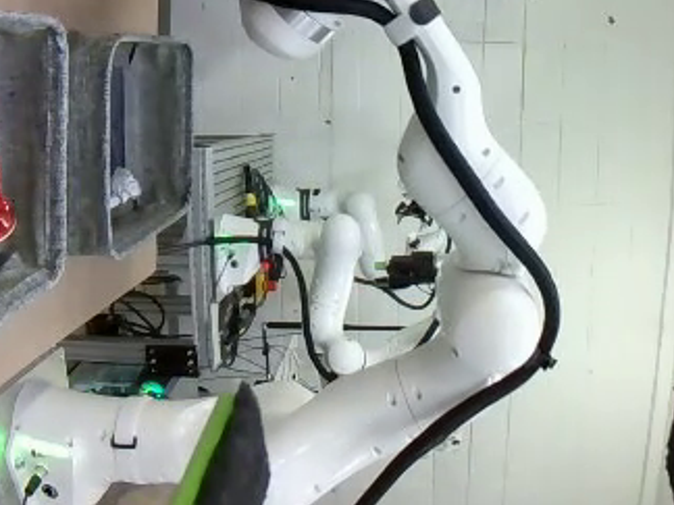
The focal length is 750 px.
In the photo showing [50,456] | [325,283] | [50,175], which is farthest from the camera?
[325,283]

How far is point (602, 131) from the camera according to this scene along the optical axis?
3.411m

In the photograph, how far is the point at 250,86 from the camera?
11.393ft

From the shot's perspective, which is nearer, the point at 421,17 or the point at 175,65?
the point at 421,17

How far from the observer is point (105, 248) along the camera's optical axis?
713 mm

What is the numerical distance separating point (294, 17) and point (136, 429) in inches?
20.66

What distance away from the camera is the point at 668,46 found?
3.289 metres

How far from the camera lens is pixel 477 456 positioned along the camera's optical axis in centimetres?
384.6

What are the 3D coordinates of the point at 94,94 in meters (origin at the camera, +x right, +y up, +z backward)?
(-0.231, 0.145, -0.678)

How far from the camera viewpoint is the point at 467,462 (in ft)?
12.656

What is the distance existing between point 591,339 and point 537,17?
5.322ft

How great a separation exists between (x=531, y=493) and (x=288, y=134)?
2.301 m

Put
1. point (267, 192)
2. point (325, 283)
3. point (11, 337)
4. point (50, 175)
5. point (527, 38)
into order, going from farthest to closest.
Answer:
point (527, 38), point (267, 192), point (325, 283), point (11, 337), point (50, 175)

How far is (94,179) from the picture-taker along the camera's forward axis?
69.8cm

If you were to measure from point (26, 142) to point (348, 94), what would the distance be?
2934 millimetres

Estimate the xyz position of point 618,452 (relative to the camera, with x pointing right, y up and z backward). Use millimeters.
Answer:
(1493, -1098, -3780)

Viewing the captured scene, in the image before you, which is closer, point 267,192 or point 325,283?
point 325,283

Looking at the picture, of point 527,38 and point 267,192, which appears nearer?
point 267,192

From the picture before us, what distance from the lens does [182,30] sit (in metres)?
3.445

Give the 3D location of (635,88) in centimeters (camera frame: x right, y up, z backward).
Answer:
(142.0, 78.2, -335.1)

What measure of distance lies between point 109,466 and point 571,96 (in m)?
3.017

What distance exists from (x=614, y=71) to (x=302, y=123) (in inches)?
59.30

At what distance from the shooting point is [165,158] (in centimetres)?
97.6
